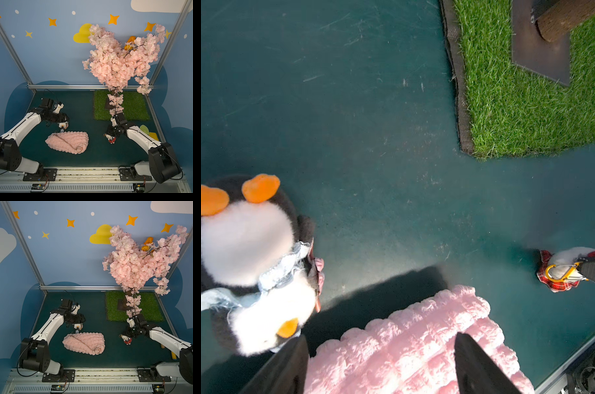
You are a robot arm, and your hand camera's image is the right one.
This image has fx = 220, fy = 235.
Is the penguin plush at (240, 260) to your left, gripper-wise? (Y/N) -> Y
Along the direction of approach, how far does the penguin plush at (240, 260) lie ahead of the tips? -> ~3.2 centimetres
